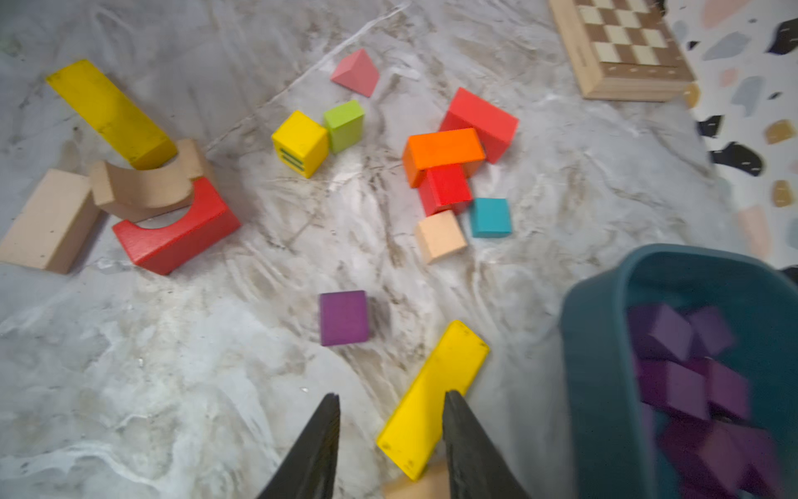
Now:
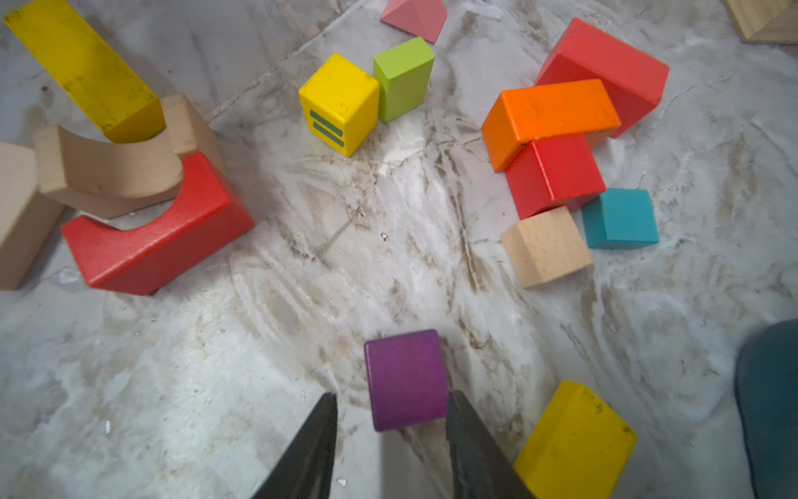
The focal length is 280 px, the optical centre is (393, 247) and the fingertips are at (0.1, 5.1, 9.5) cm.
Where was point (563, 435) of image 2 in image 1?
[443, 349]
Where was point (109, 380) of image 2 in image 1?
[139, 332]
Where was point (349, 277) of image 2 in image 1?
[309, 260]
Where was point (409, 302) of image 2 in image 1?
[350, 275]
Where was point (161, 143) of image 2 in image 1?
[173, 170]
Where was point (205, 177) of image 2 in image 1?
[209, 194]
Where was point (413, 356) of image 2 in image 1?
[348, 304]
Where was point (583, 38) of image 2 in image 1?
[464, 101]
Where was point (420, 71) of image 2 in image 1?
[355, 122]
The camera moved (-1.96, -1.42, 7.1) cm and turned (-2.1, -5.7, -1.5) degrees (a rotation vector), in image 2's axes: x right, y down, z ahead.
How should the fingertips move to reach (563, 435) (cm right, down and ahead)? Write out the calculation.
Match in image 1: (443, 349)
Lens distortion: small
Without the rotation = (443, 349) rotated by (2.1, 5.7, 1.5) degrees = (469, 341)
Disparity in x = 469 - 563 = -94 px
Pixels from centre = 469 - 393 = 76 px
Depth = (focal length * move right - pixels from centre * move ahead) / disparity = (280 * (-1.96) - 76 * 7.1) / (-94) = (-548.8 - 539.6) / (-94) = -1088.4 / (-94) = 11.6 cm
Right of the camera ~ 7.1 cm
Down from the camera ~ 7.3 cm
From the fingertips = (right, down, depth) - fingertips = (7.1, 7.3, 11.6) - (0.1, 5.1, 9.5) = (7.0, 2.2, 2.1) cm
Between the fingers? no
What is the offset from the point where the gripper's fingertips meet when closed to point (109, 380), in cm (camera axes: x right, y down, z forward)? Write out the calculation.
Match in image 1: (139, 332)
Lens distortion: small
Without the rotation = (139, 332) rotated by (2.1, 5.7, 1.5) degrees = (186, 309)
Disparity in x = 186 - 109 = 77 px
Pixels from centre = 186 - 393 = -207 px
Depth = (focal length * move right - pixels from centre * move ahead) / disparity = (280 * (-1.96) - (-207) * 7.1) / 77 = (-548.8 - (-1469.7)) / 77 = 920.9 / 77 = 12.0 cm
Right of the camera ~ -12.2 cm
Down from the camera ~ 5.3 cm
From the fingertips = (right, down, depth) - fingertips = (-12.2, 5.3, 12.0) - (0.1, 5.1, 9.5) = (-12.3, 0.2, 2.5) cm
Between the fingers? no
